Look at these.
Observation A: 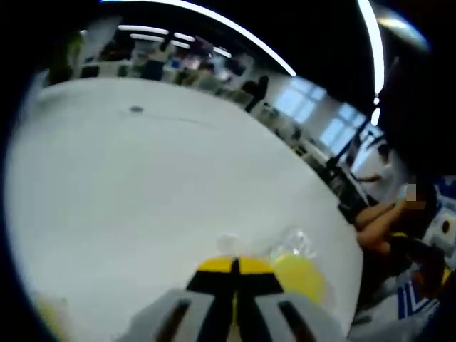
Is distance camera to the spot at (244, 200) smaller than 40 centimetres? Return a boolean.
True

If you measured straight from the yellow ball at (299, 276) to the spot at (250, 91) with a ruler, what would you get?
307.7 centimetres.

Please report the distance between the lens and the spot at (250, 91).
249.3 centimetres.

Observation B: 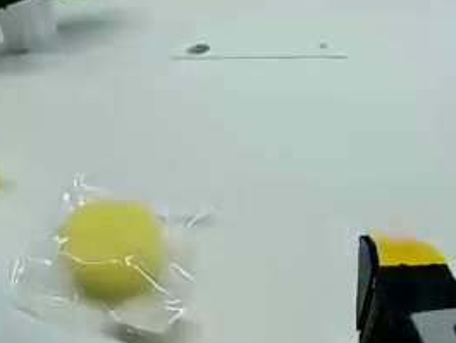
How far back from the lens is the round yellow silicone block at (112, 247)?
24.3 centimetres.

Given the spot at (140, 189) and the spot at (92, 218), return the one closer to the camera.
The spot at (92, 218).

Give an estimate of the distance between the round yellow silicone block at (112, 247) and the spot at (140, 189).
10.9 centimetres.

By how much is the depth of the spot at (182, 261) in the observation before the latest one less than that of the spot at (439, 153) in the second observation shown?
21.1 centimetres.

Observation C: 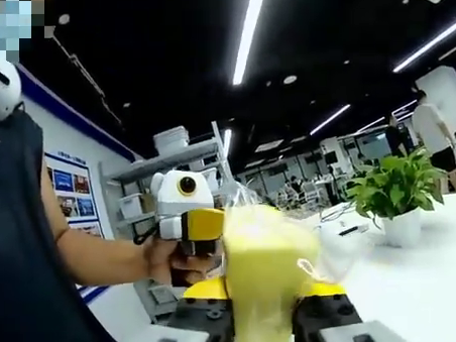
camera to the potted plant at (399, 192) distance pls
45.5 centimetres.

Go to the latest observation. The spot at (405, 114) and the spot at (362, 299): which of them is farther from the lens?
The spot at (405, 114).

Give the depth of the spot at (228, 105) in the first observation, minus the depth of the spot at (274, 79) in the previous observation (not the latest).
35.5 centimetres.

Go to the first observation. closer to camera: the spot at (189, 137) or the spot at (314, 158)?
The spot at (189, 137).

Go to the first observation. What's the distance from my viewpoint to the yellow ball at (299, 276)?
11.0 centimetres.

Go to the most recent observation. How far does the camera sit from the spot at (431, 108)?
171.0 centimetres.

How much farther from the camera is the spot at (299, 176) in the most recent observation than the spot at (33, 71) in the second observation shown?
522.4 centimetres.

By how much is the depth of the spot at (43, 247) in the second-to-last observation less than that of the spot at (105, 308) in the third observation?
116.3 centimetres.

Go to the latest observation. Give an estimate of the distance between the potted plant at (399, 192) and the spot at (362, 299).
31.8 centimetres.

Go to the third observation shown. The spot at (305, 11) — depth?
183.3 centimetres.

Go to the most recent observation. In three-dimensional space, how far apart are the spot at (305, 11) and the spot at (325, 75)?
164.8 centimetres.

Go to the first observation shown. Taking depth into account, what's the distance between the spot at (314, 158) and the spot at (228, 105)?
147.9 centimetres.

